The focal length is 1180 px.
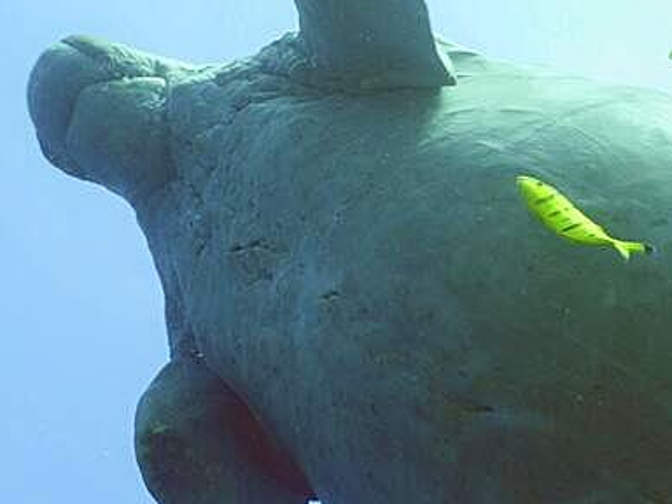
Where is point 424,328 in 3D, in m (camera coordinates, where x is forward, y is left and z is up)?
(2.88, -0.22, -0.19)

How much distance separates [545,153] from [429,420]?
2.47ft

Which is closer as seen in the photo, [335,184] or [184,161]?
[335,184]

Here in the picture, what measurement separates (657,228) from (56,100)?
8.70 ft

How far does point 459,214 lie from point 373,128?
1.97 ft

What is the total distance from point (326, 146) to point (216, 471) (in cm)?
104

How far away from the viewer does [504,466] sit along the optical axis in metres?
2.66

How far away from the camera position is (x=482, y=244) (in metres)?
2.86

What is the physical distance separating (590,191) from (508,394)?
0.57m

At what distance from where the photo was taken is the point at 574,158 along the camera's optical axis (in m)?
2.99

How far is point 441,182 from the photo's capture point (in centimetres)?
308

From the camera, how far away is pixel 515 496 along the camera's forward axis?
8.65 feet

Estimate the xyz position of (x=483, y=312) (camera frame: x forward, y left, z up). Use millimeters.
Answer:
(2782, -351, -143)

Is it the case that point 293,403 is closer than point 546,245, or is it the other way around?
point 546,245

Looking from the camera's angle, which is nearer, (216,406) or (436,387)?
(436,387)

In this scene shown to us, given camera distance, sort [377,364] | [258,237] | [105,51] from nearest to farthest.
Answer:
[377,364] < [258,237] < [105,51]

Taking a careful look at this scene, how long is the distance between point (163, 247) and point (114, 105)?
553mm

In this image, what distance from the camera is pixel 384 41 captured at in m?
3.61

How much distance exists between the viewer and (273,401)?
3528 mm

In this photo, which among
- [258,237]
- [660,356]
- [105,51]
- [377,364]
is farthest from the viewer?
[105,51]

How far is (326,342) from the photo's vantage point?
315 cm

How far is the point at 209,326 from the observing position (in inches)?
152

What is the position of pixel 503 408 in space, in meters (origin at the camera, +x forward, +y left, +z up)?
(2.68, -0.38, -0.36)
